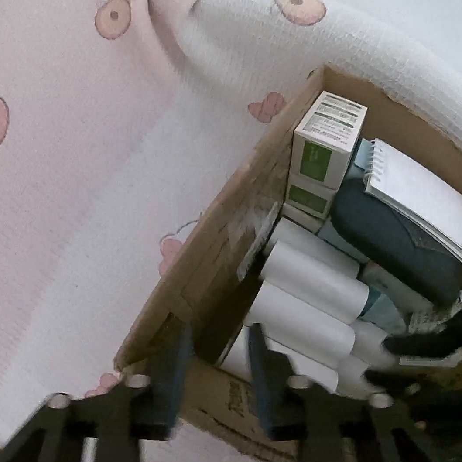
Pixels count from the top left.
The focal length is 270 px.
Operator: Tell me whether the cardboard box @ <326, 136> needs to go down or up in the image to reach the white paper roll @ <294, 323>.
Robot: down
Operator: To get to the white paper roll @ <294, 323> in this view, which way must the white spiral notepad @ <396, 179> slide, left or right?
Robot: left
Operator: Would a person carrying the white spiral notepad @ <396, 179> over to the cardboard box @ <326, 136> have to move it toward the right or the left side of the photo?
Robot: left
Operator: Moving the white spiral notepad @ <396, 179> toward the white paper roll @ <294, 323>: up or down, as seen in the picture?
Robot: down
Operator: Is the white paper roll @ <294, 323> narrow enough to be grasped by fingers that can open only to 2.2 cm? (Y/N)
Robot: N
